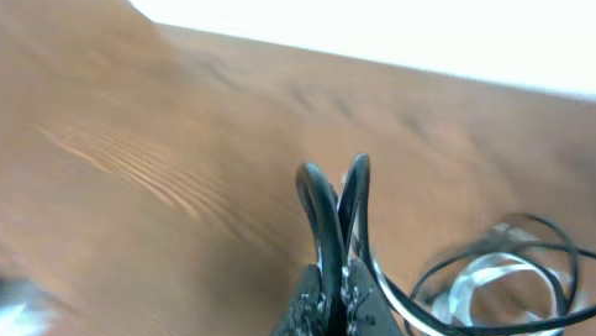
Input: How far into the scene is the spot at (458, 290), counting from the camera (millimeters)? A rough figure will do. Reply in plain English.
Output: The z-distance from the camera to the spot at (458, 290) is 412 millimeters.
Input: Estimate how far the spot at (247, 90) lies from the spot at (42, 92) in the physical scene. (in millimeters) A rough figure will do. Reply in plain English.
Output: The segment joining the spot at (42, 92) and the spot at (247, 90) has a length of 491 millimeters.
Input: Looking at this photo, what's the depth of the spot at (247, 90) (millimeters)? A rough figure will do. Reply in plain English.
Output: The spot at (247, 90) is at a depth of 699 millimeters.
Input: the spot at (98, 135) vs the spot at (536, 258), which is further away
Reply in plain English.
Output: Between the spot at (98, 135) and the spot at (536, 258), the more distant from the lens is the spot at (98, 135).
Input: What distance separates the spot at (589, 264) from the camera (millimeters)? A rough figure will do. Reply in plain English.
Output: In camera coordinates, the spot at (589, 264) has a depth of 379 millimeters.
